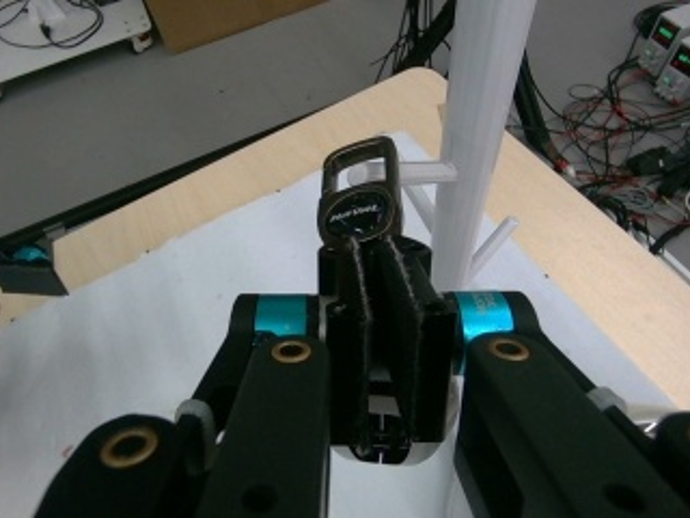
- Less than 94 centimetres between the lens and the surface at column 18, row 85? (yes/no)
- no
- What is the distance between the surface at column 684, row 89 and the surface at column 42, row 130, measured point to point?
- They're about 192 centimetres apart.
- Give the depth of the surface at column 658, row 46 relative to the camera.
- Somewhere near 131 centimetres.
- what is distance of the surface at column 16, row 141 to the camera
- I'd estimate 150 centimetres.
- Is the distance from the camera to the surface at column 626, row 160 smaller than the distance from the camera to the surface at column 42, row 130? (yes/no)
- yes
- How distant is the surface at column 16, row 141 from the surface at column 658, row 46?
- I get 196 centimetres.
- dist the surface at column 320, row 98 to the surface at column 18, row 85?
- 116 centimetres or so.
